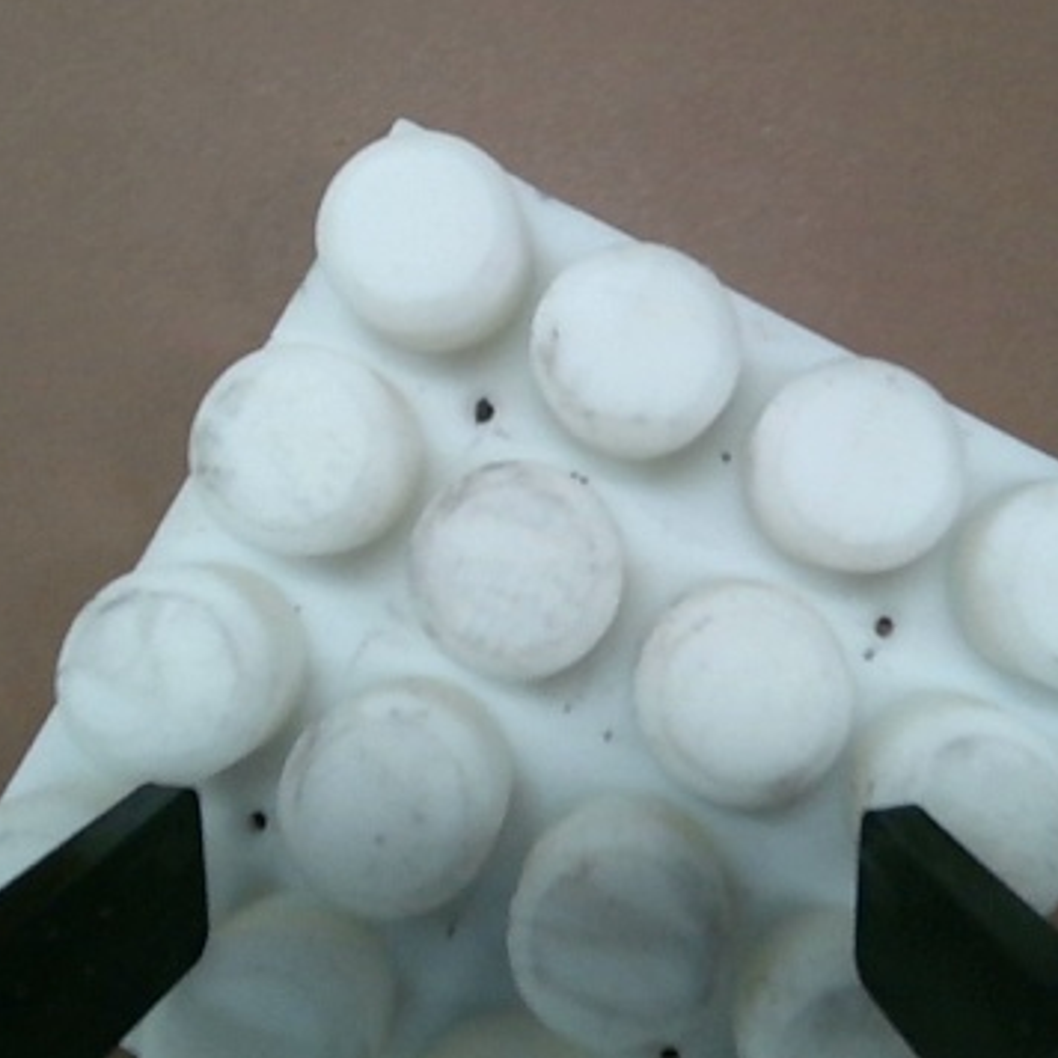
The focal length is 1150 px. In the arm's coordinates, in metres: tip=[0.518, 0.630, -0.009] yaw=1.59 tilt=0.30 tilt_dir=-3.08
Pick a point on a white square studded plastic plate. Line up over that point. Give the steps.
White square studded plastic plate: pixel (542, 616)
Going straight down, the gripper lands at: (549, 788)
Error right in the image ≈ 0.000 m
Error up in the image ≈ 0.025 m
Image right, in the arm's axes = (cos(yaw), sin(yaw)) = (cos(1.59), sin(1.59)) = (-0.019, 1.000)
Image up, in the arm's axes = (-sin(yaw), cos(yaw)) = (-1.000, -0.019)
Move = error right * image right + error up * image up = 0.000 * (-0.019, 1.000) + 0.025 * (-1.000, -0.019) = (-0.025, 0.000) m
Goal = tip + move = (0.518, 0.630) + (-0.025, 0.000) = (0.493, 0.630) m
Distance to move = sqrt((-0.025)^2 + 0.000^2) = 0.025 m
Lined up already (within 0.02 m)? 0.025 >= 0.02, so no
